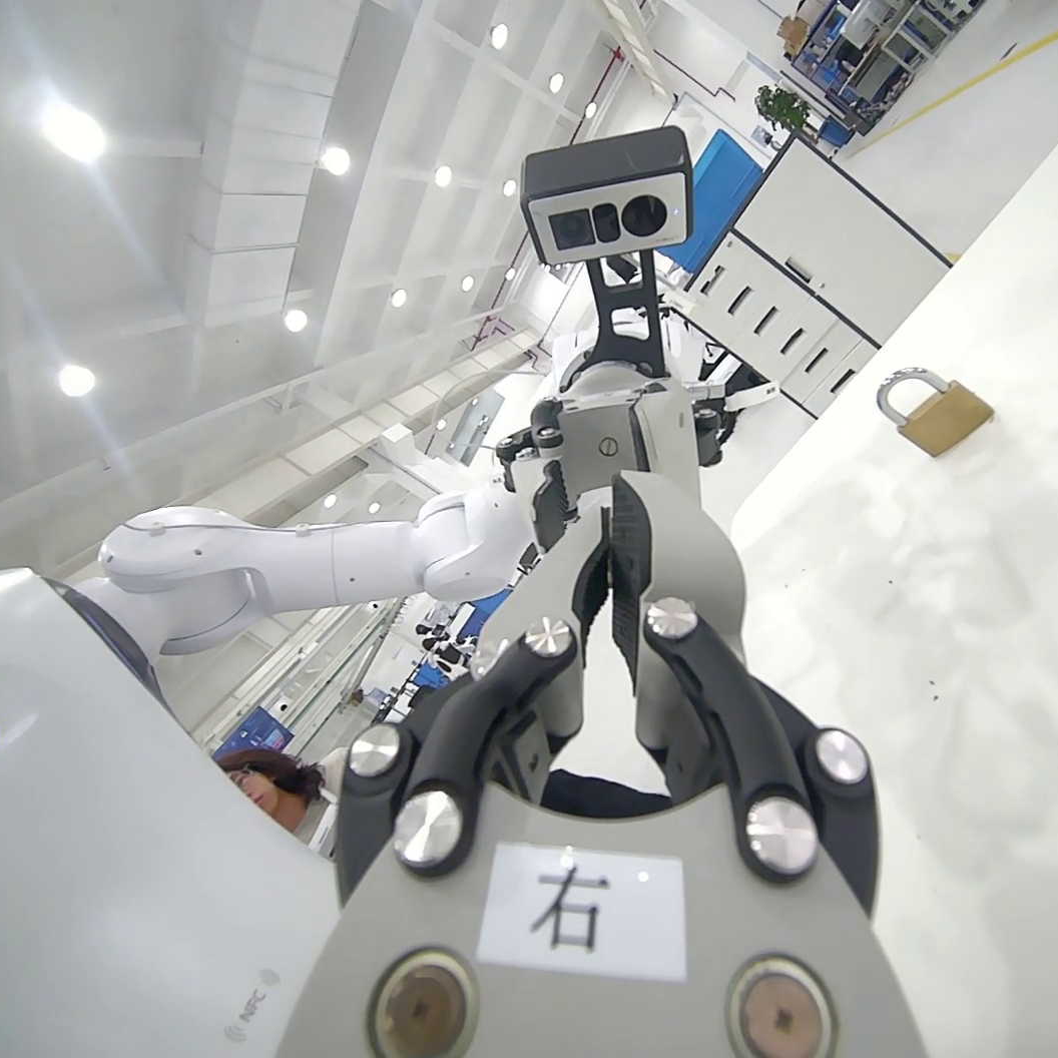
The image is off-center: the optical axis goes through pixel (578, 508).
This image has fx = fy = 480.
> Where would the brass padlock be in the camera's coordinate system (x forward, y right, z up)? Give x, y, z in m.
(0.288, 0.223, 0.056)
> Compute the position of the small white label relative to the camera in m. Axis convention: x forward, y right, z up.
(0.048, -0.002, -0.042)
